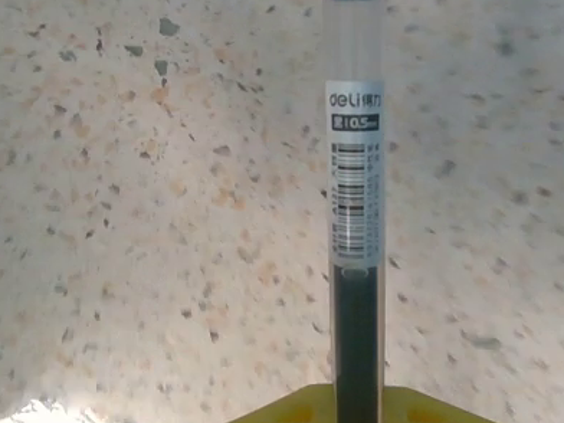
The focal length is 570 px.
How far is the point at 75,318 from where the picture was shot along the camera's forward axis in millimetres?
141

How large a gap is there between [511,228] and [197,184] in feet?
0.254

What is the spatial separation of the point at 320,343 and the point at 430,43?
0.078m

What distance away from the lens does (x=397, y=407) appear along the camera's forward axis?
80 millimetres

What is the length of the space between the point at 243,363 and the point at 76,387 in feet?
0.133

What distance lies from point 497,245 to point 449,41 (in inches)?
2.03

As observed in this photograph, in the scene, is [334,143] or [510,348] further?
[510,348]

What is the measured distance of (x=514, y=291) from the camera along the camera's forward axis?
13.9 cm

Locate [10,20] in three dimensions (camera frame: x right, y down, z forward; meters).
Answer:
(-0.058, -0.041, 0.129)

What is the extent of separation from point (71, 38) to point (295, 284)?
75 mm

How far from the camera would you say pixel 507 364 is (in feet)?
0.467

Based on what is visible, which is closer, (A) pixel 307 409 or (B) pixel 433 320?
(A) pixel 307 409

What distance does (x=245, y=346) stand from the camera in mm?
142

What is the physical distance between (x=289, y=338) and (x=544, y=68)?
0.091 metres

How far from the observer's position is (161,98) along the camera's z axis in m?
0.131

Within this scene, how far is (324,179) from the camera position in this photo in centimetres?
13.4

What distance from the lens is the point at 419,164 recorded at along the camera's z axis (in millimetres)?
133

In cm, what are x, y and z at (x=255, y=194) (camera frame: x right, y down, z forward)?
(-0.6, -0.4, 13.5)

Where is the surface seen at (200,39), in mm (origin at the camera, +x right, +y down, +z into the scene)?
(-18, -39, 129)

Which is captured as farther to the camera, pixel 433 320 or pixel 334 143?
pixel 433 320

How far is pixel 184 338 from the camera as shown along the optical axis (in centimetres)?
14.1
